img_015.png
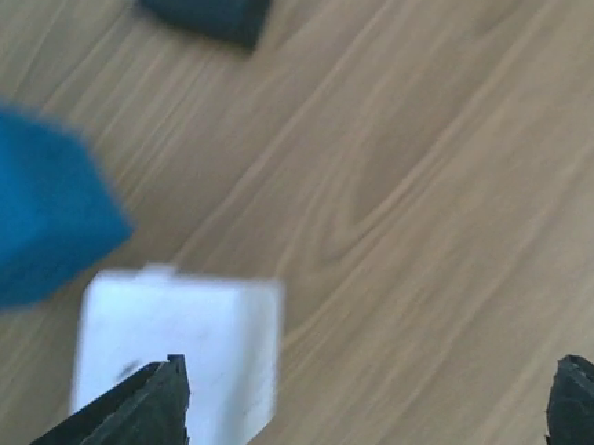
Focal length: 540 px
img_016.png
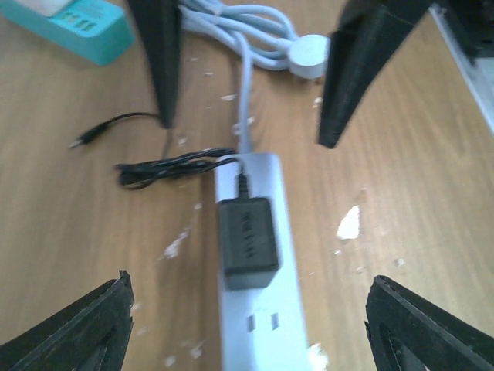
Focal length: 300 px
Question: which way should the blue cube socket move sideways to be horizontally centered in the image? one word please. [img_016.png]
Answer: Right

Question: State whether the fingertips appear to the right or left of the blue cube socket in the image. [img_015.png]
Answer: Right

